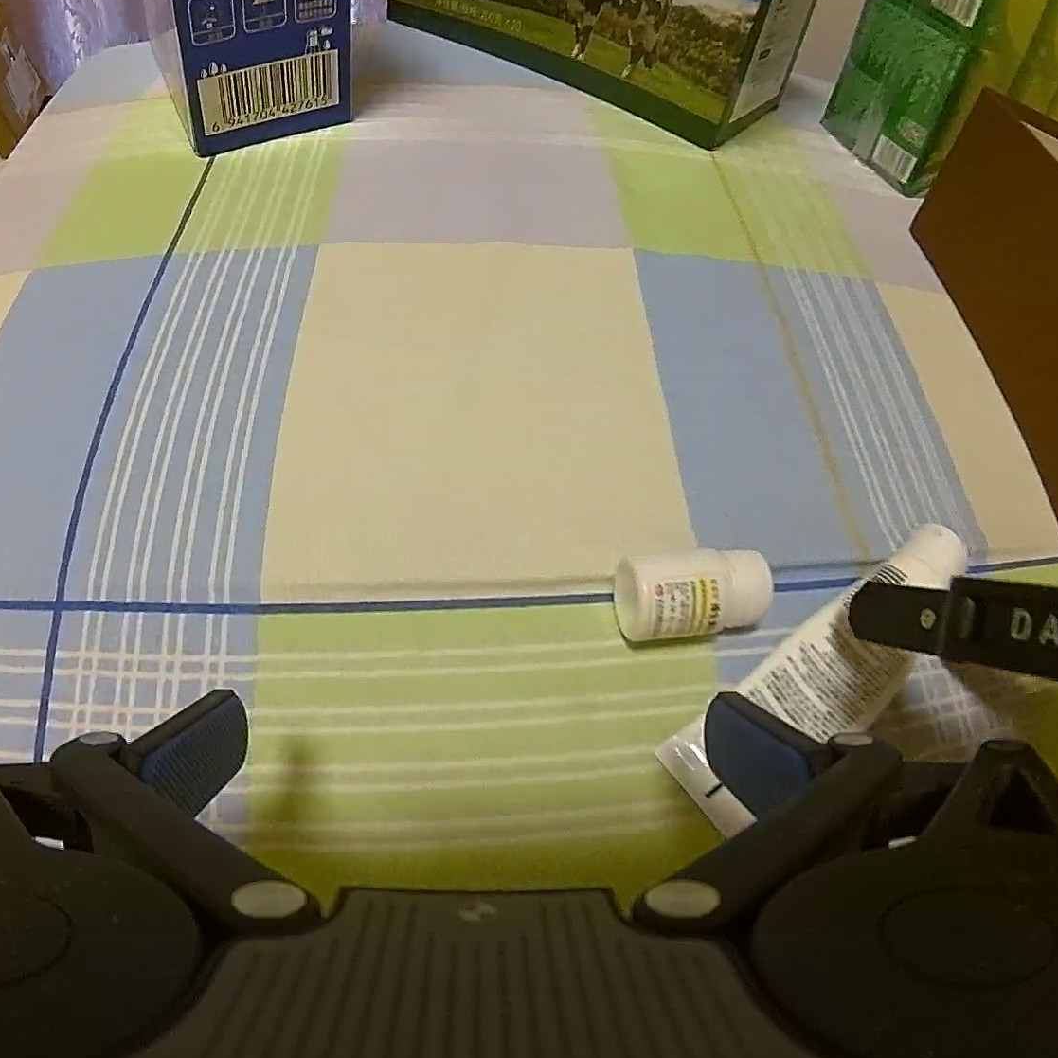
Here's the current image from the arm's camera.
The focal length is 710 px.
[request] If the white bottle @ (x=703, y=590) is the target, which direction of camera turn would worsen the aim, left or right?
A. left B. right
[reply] A. left
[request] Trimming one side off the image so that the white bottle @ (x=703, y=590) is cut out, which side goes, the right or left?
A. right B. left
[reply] A. right
